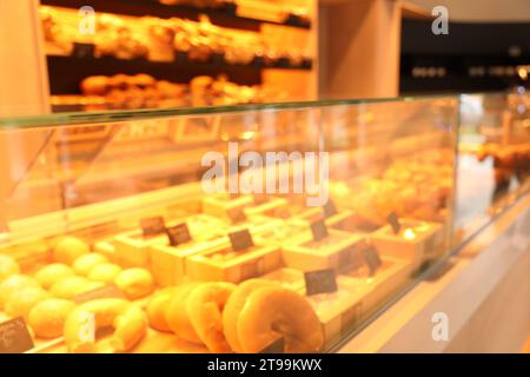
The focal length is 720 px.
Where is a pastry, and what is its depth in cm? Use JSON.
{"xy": [279, 322], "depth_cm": 103.4}
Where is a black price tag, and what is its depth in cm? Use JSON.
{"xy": [99, 293], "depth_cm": 105.5}
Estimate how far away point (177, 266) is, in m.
1.149
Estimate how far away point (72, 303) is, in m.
1.030
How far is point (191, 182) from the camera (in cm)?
155.0
